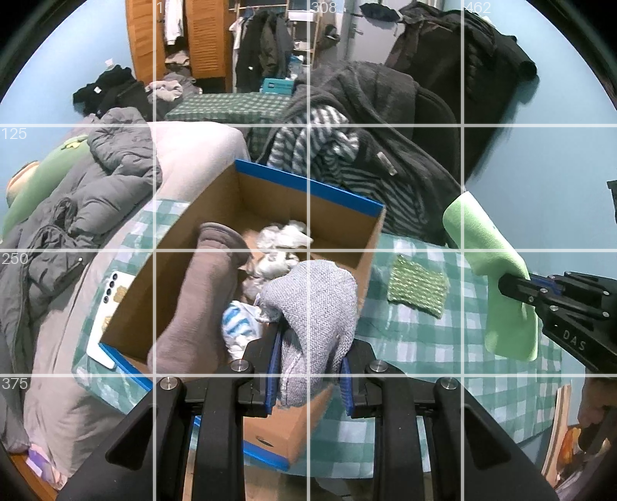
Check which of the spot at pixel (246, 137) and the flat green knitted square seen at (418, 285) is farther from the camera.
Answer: spot at pixel (246, 137)
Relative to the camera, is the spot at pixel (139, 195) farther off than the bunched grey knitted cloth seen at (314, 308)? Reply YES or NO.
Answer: YES
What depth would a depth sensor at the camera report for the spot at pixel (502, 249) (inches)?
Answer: 5.3
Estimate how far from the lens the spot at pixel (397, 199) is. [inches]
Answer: 21.7
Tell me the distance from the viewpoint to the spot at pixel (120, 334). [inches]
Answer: 7.6
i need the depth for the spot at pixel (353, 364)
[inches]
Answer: 3.2
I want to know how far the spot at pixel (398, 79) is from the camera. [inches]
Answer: 15.6
